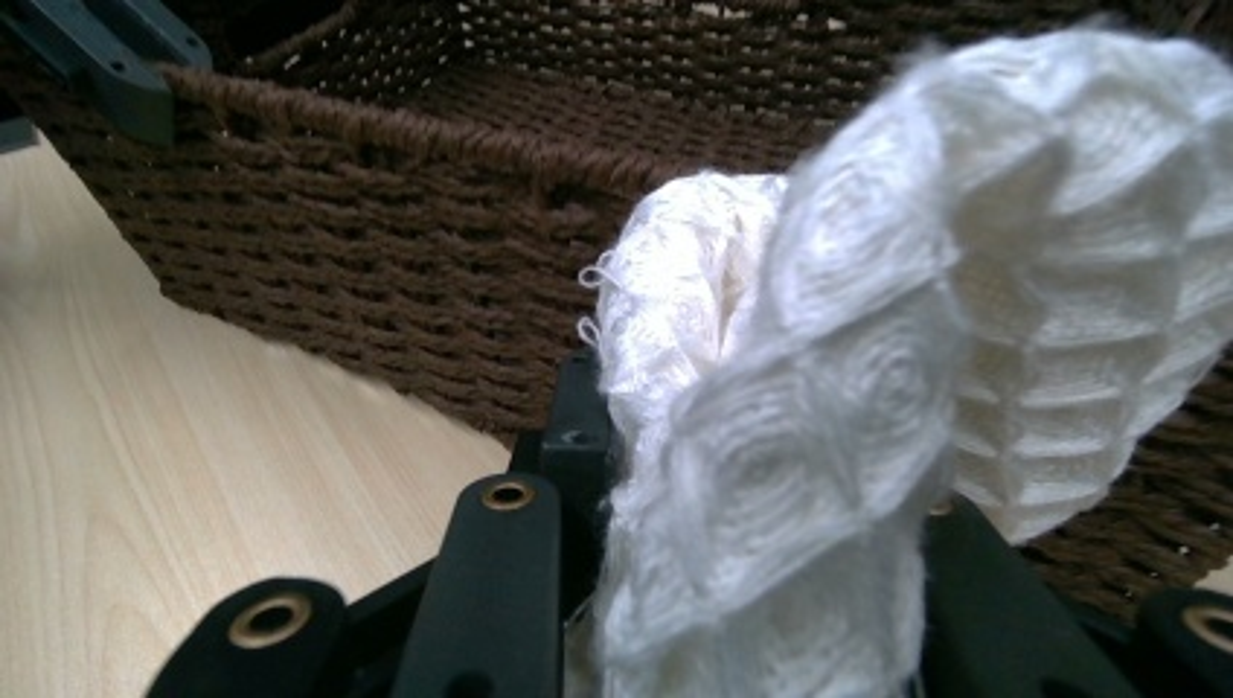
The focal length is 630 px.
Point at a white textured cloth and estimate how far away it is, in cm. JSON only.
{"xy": [873, 437], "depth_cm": 5.7}
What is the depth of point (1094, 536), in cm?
15.7
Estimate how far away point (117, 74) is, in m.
0.164
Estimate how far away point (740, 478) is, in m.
0.058
